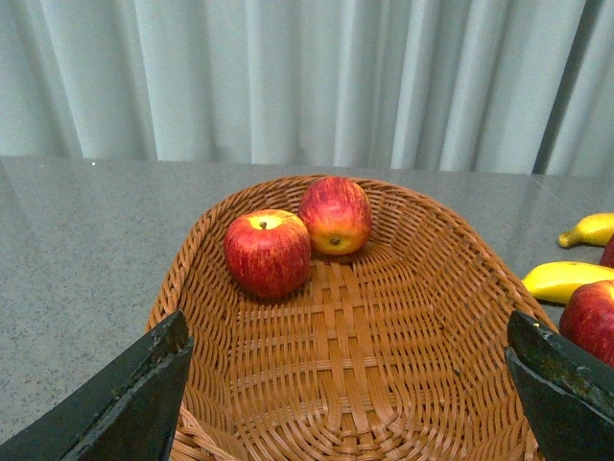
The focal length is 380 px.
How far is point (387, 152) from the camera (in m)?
0.666
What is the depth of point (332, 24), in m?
0.574
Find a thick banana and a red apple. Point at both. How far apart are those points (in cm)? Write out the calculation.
Thick banana: pixel (593, 230), depth ≈ 42.7 cm
Red apple: pixel (267, 245), depth ≈ 28.7 cm
Difference across the image ≈ 35.2 cm
Depth difference = 42.7 - 28.7 = 14.0 cm
Total distance = sqrt(difference across the image^2 + depth difference^2) = sqrt(35.2^2 + 14.0^2) = 37.9 cm
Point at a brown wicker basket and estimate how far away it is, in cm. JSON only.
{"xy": [376, 362], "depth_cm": 26.7}
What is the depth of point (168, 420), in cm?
8.7
